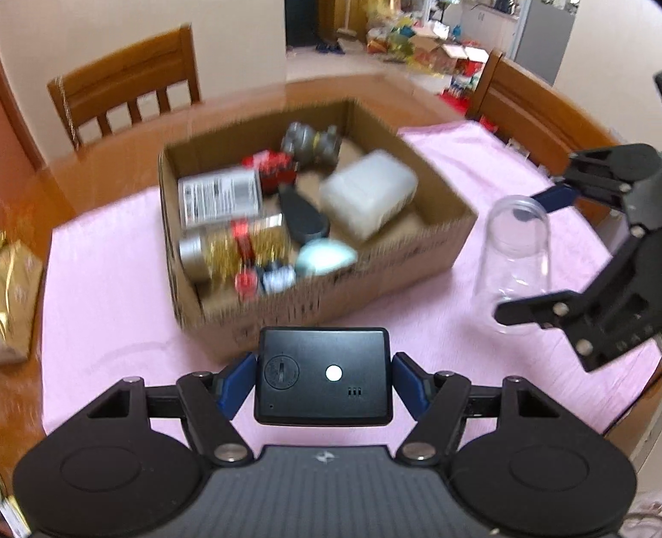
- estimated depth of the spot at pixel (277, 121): 14.3 inches
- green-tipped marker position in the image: Green-tipped marker not visible
